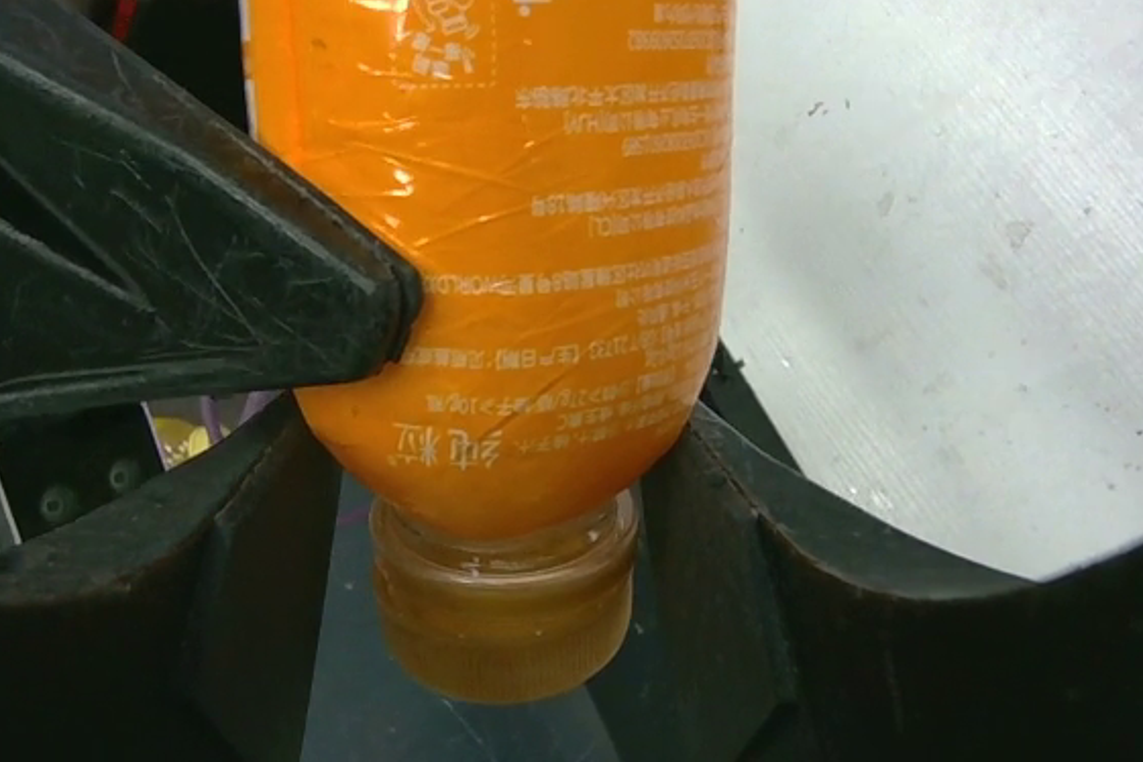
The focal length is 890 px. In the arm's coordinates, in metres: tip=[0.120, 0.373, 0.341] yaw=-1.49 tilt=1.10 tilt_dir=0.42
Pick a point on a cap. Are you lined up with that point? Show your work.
Cap: pixel (506, 612)
Spot straight below the gripper: (491, 384)
Offset right in the image ≈ 0.016 m
Offset up in the image ≈ -0.030 m
Image right, in the arm's axes = (cos(yaw), sin(yaw)) = (cos(-1.49), sin(-1.49)) = (0.081, -0.997)
Image up, in the arm's axes = (-sin(yaw), cos(yaw)) = (0.997, 0.081)
Move = offset right × image right + offset up × image up = 0.016 × (0.081, -0.997) + (-0.030) × (0.997, 0.081) = (-0.029, -0.018) m
Target = tip + move = (0.120, 0.373) + (-0.029, -0.018) = (0.091, 0.355) m
Distance to move = √((-0.029)² + (-0.018)²) = 0.034 m
Lined up (within 0.02 m)? 0.034 ≥ 0.02, so no
